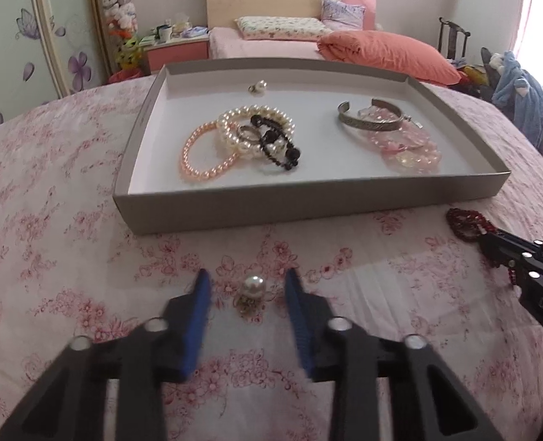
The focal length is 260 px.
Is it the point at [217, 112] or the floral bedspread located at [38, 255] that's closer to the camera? The floral bedspread located at [38, 255], it seems.
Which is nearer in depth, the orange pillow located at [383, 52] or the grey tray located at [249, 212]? It looks like the grey tray is nearer.
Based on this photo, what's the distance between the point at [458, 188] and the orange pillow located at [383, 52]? Looks like 45.1 in.
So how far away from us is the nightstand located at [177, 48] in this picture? Maybe 56.2 in.
